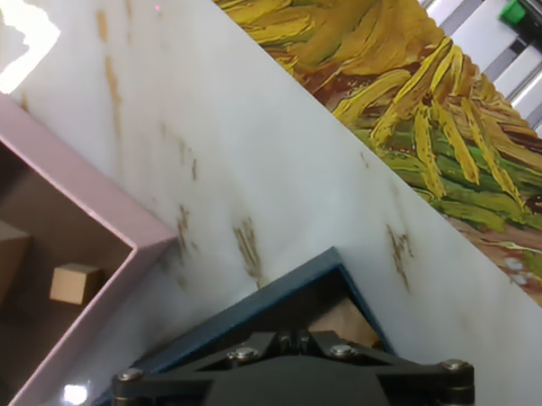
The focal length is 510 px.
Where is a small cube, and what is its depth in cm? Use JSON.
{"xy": [78, 284], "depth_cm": 30.3}
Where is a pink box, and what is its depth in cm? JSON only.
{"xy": [84, 197], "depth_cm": 26.2}
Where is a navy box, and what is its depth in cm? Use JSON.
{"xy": [277, 296], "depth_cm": 26.5}
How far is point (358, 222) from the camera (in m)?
0.325
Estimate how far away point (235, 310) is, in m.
0.298
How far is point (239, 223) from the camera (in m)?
0.326
